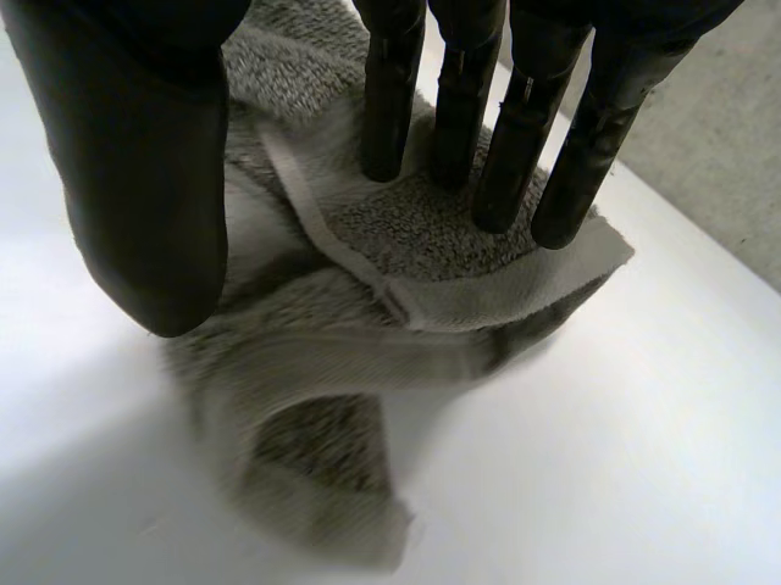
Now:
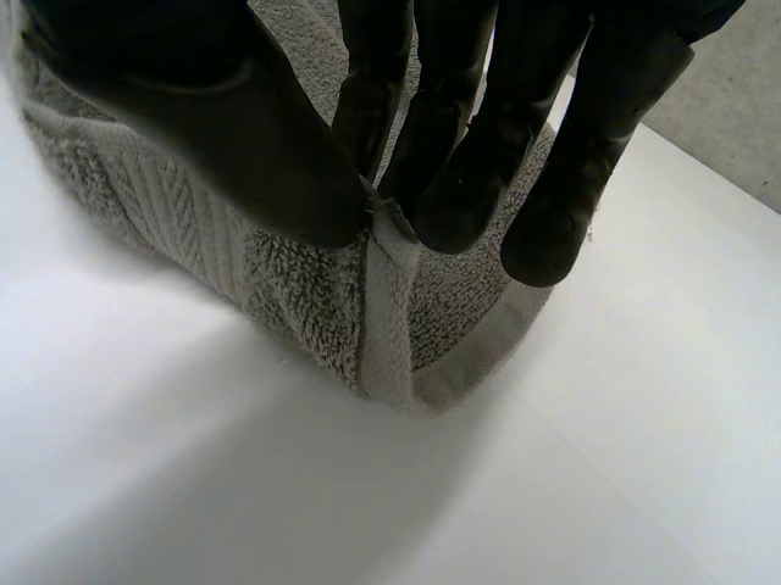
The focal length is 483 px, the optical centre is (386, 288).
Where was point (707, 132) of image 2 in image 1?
[690, 182]
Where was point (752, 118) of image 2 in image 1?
[735, 173]
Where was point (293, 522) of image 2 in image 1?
out of view
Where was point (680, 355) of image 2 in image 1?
[666, 466]
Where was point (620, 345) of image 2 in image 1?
[600, 457]
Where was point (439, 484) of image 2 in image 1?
out of view
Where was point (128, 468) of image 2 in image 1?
out of view
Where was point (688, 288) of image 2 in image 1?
[673, 372]
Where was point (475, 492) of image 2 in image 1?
out of view
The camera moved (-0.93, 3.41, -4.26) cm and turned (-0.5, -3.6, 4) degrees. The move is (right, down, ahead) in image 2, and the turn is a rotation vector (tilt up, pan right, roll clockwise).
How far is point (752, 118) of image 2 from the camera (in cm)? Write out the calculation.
Same point in image 1: (735, 173)
Lens distortion: small
Without the rotation = (735, 173) rotated by (0.5, 3.6, -4) degrees = (775, 136)
Disparity in x = 775 − 752 = 23 px
Pixels from centre = 775 − 386 = 389 px
Depth = (focal length × move right − pixels from centre × move ahead) ÷ disparity = (483 × (-0.93) − 389 × (-4.26)) ÷ 23 = (-449.19 − (-1657.14)) ÷ 23 = 1207.95 ÷ 23 = 52.5 cm
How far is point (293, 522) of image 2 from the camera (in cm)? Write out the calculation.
Same point in image 1: out of view, so can't triangulate
Estimated depth ≈ 13.1 cm
